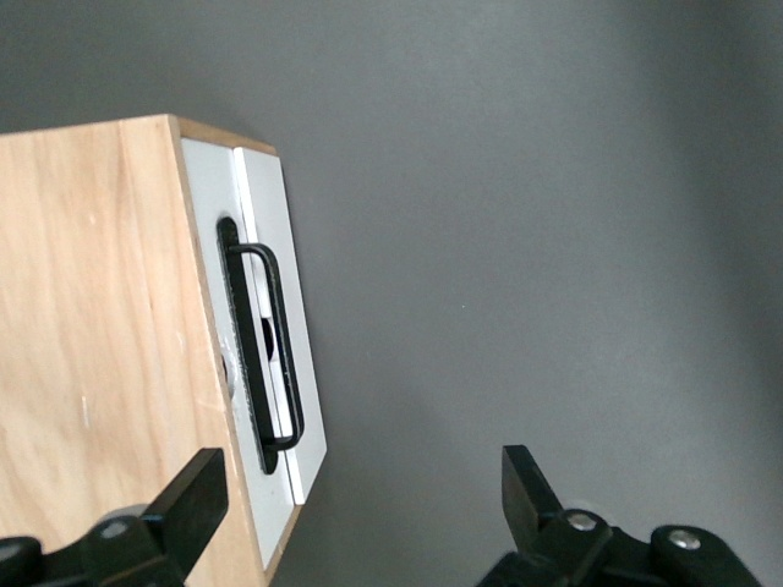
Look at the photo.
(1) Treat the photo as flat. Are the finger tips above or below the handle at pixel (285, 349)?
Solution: The finger tips appear below the handle at pixel (285, 349) in the photo.
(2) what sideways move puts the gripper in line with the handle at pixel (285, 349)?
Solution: 75 mm left to line up with the handle at pixel (285, 349).
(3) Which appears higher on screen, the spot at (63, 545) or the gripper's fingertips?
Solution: The gripper's fingertips are higher in the picture.
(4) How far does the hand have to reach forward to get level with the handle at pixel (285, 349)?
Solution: About 204 mm along the axis.
